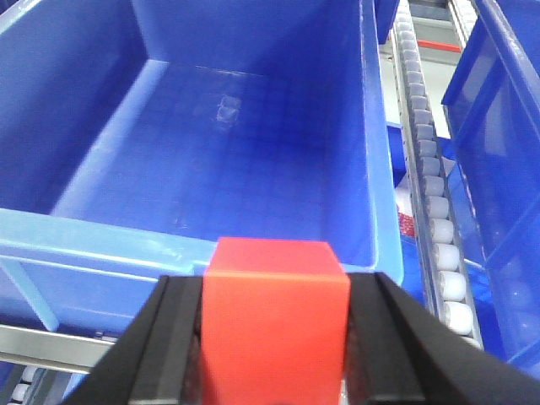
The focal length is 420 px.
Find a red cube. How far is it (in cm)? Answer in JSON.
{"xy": [274, 325], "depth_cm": 9.2}
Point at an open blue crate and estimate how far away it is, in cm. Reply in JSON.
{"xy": [101, 240], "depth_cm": 23.6}
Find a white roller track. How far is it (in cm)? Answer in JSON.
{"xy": [430, 195], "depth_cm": 54.4}
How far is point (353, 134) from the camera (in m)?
0.384
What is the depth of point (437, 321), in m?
0.091
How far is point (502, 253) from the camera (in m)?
0.419
